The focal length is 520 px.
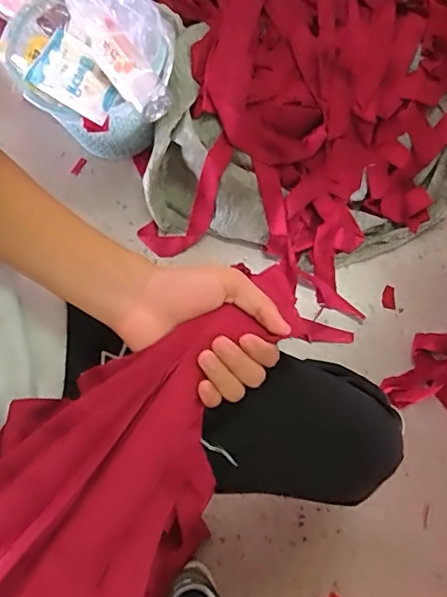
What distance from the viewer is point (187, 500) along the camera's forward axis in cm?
47.4

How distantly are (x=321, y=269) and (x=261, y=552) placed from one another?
1.802 ft

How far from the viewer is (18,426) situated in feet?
1.490

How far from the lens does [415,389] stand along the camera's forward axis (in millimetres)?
997

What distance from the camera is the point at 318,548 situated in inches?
37.51

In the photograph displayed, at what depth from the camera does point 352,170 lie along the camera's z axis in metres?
1.028

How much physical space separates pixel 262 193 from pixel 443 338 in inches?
18.29

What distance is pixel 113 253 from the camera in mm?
417

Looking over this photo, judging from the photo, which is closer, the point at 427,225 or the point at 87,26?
the point at 87,26

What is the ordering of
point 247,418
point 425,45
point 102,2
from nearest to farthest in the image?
point 247,418
point 102,2
point 425,45

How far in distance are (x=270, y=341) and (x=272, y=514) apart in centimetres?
66.2

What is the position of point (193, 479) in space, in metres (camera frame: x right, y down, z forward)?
(-0.023, 0.157, 0.463)

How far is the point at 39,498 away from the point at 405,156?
2.961 feet

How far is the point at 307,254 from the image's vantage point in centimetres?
107.1

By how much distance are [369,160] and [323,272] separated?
24.2 centimetres

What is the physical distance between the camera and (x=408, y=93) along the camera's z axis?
974 millimetres

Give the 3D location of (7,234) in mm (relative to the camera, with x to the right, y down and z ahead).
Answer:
(-168, -50, 425)

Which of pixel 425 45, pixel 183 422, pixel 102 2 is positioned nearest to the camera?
pixel 183 422

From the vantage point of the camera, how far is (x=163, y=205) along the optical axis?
3.643ft

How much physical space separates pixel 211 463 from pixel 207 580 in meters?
0.545

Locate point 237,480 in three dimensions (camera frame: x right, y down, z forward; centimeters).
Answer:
(1.5, 16.7, 48.6)

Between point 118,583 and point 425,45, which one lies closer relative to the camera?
point 118,583

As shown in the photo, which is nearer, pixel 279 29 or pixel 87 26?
pixel 87 26
